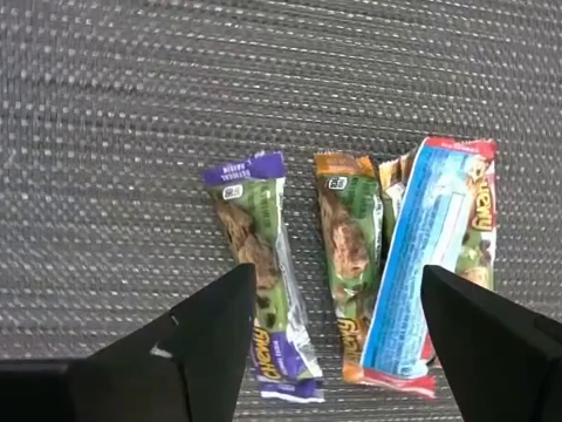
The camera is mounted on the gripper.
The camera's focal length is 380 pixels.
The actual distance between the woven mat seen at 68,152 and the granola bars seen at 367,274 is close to 16.3 cm.
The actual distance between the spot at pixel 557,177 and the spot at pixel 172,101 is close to 23.1 cm.
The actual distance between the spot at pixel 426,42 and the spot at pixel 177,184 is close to 15.6 cm.
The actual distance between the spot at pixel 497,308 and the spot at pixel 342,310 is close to 12.8 cm.
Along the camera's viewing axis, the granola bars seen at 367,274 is 19.4 cm out.
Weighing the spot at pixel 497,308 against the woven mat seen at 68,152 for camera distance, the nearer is the spot at pixel 497,308.
